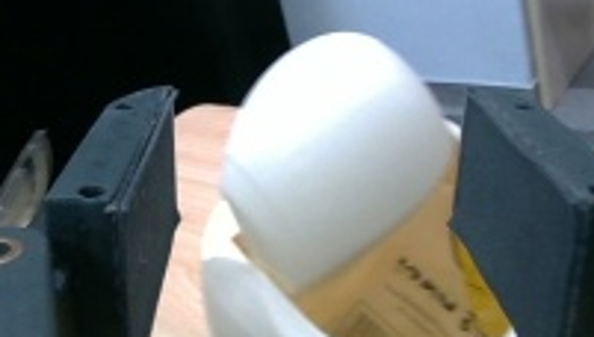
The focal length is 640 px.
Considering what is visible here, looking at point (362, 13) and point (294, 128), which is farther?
point (362, 13)

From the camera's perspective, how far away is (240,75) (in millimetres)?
1884

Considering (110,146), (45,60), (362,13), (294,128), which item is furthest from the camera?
(362,13)

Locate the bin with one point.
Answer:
(350,332)

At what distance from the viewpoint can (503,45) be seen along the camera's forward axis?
5.344 ft

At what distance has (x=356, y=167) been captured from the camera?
206 millimetres

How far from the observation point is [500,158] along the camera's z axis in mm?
90

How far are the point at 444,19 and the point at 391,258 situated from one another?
1456mm

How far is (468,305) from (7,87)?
1.489 m

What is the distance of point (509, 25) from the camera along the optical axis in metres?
1.587

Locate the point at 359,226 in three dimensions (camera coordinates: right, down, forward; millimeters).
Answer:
(19, 17, 205)

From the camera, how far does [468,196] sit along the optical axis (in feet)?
0.337

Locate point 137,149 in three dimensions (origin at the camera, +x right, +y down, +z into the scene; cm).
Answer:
(-2.1, -0.3, 8.3)

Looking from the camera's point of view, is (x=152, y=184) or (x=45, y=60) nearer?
(x=152, y=184)

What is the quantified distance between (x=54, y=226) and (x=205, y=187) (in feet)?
1.825

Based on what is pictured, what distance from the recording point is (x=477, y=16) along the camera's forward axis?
1.625 meters

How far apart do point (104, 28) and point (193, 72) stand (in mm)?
304

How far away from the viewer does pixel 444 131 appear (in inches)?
9.37
